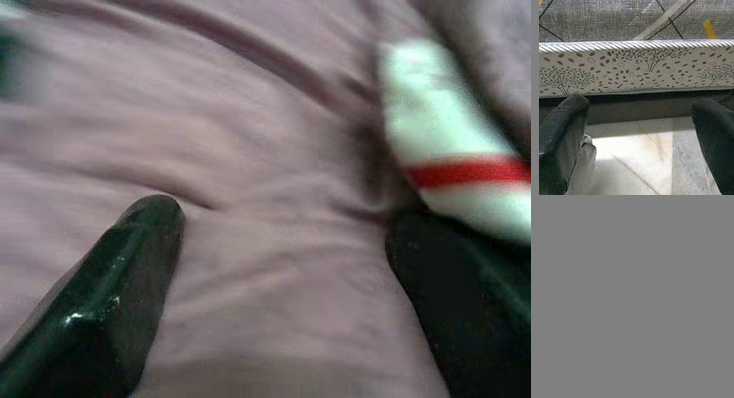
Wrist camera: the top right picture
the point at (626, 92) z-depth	324 millimetres.
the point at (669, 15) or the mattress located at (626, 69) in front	The point at (669, 15).
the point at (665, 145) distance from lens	530 millimetres.
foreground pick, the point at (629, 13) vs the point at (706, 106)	The point at (706, 106).
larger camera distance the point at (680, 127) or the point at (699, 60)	The point at (680, 127).
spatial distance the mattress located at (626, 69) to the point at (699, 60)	109 millimetres.
